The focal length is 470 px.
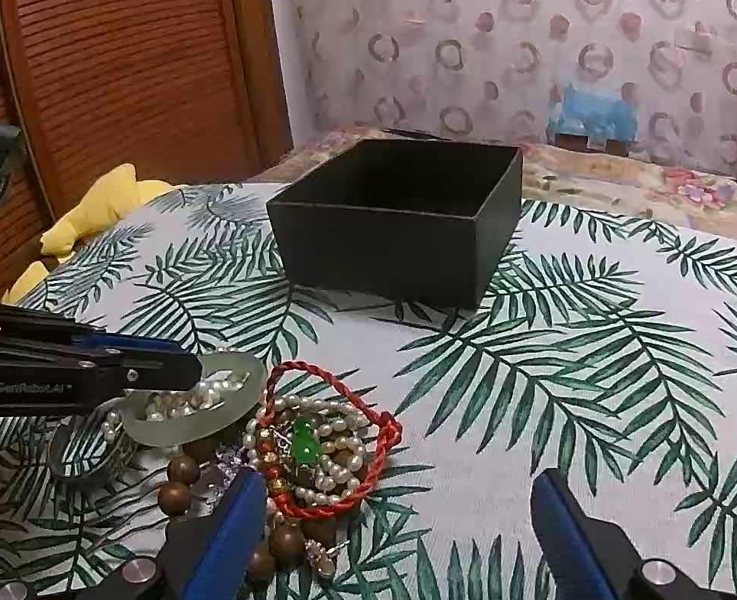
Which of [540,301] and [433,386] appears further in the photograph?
[540,301]

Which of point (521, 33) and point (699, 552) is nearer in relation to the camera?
point (699, 552)

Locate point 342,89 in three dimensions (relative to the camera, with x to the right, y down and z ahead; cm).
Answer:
(-14.5, -107.6, 223.1)

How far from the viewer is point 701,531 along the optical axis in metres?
0.129

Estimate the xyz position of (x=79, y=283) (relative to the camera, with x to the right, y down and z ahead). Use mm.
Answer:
(-266, -23, 376)

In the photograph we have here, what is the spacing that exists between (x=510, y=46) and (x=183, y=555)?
216.7cm

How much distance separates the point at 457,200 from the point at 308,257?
130 mm

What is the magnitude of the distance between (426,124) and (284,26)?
930mm

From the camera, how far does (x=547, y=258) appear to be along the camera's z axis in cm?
29.4

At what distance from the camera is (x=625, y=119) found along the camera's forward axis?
1.674m

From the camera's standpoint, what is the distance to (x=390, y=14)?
1906mm

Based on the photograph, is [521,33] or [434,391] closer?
[434,391]

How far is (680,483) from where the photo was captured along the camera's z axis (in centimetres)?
14.8

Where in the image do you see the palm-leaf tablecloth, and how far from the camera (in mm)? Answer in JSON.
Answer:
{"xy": [669, 379], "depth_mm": 194}

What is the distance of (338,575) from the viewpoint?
145 mm

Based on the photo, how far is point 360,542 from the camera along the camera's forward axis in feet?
0.509

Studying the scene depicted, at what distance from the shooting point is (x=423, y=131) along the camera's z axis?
2.186 meters

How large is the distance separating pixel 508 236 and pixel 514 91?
1900 mm
